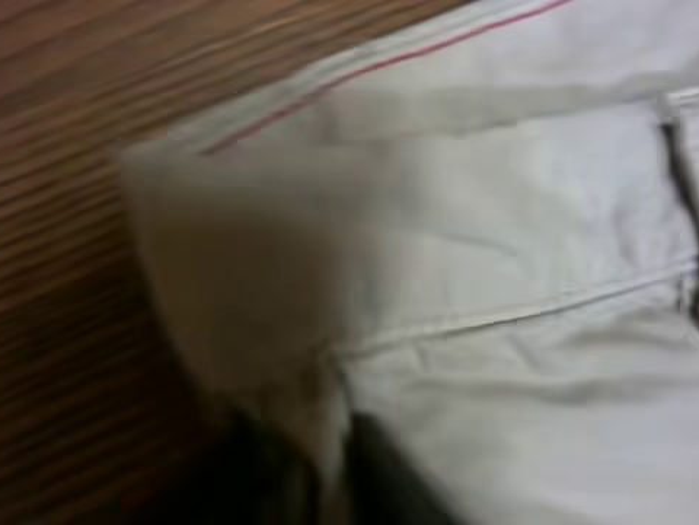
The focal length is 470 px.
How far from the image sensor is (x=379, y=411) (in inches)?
3.81

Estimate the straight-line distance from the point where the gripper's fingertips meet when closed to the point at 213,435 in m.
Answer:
0.020

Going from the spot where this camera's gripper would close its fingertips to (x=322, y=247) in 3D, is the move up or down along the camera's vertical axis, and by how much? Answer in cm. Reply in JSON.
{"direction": "up", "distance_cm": 3.7}

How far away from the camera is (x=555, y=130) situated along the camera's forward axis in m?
0.104

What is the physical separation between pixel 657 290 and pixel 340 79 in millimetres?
81

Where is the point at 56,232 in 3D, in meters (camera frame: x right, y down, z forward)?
(-0.061, -0.006, 0.093)

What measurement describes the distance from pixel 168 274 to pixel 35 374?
0.034 metres

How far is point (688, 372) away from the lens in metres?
0.107

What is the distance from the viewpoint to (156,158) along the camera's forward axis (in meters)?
0.097

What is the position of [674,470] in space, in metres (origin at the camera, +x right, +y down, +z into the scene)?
(0.071, 0.046, 0.110)

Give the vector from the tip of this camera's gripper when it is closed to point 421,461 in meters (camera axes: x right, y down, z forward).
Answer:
(0.024, 0.007, 0.004)

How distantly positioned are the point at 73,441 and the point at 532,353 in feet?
0.317

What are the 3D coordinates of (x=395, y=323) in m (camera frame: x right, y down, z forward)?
(0.009, 0.012, 0.096)

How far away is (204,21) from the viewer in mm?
100

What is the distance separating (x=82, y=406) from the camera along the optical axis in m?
0.093

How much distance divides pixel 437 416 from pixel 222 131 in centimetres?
7.4

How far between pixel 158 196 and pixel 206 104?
0.075 ft

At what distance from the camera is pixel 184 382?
9.6cm

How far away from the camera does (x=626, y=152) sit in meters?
0.106

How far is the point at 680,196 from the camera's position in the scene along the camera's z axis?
0.355 feet

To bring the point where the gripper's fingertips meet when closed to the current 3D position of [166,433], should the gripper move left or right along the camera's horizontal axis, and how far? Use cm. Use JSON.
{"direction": "left", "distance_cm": 2.9}

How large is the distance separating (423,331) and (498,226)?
2.7cm
